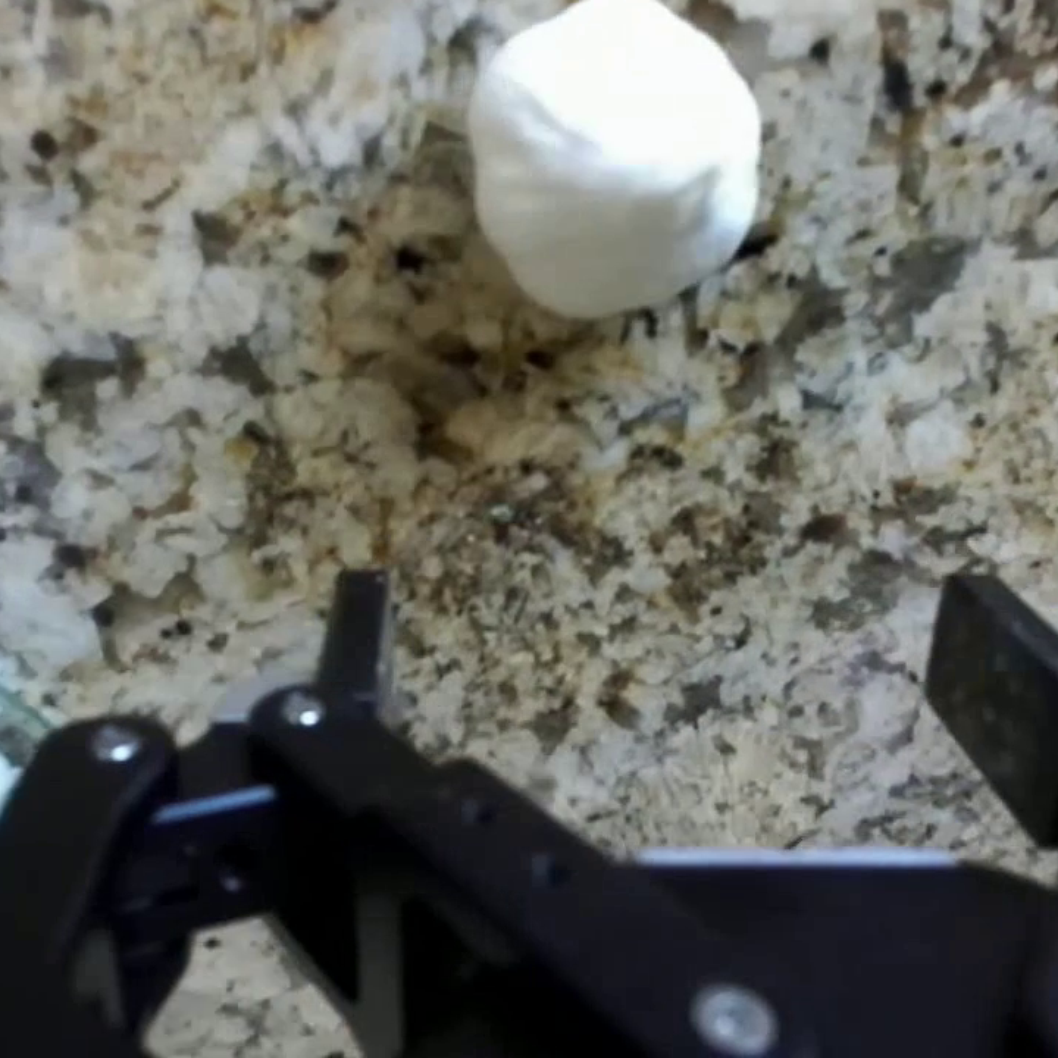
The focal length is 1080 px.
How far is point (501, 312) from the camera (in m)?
0.204
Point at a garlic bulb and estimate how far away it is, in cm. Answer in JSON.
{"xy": [614, 122], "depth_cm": 15.6}
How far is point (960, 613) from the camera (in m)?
0.157
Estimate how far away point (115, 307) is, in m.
0.201
